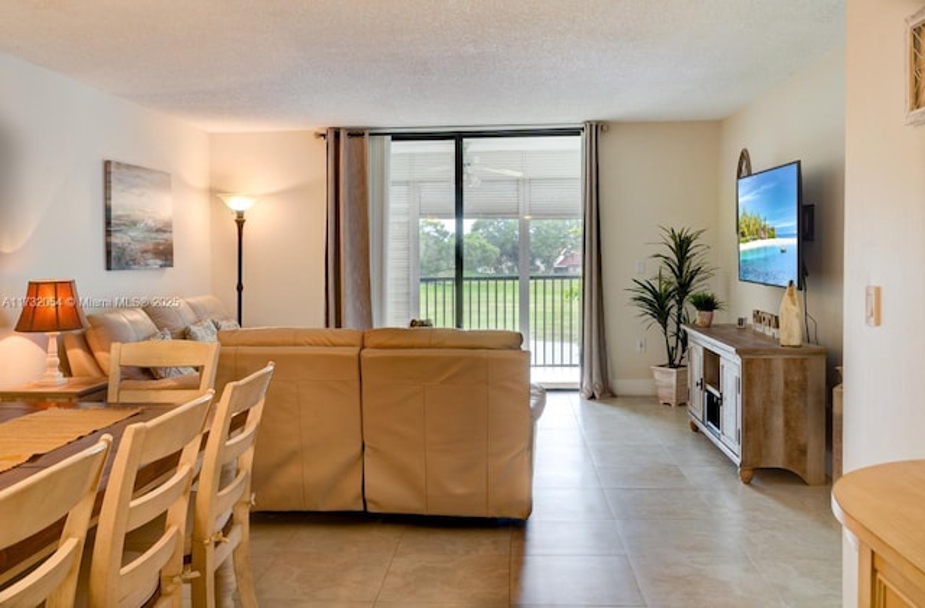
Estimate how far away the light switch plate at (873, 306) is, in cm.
188.1
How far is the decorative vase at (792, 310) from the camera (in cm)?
373.6
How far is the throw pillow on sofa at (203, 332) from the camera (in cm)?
492.6
